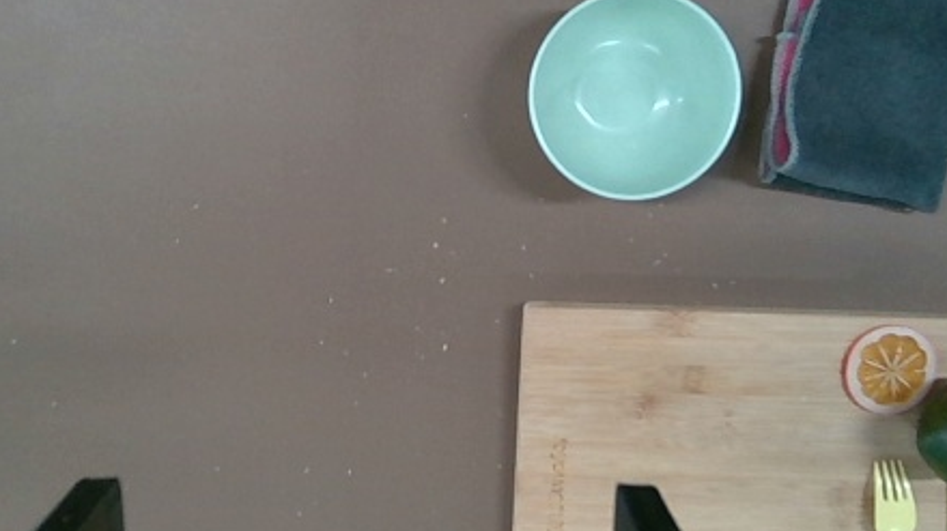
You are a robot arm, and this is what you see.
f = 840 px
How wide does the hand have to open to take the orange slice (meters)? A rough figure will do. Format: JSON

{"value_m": 0.06}

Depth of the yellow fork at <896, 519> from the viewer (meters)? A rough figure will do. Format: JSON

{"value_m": 0.53}

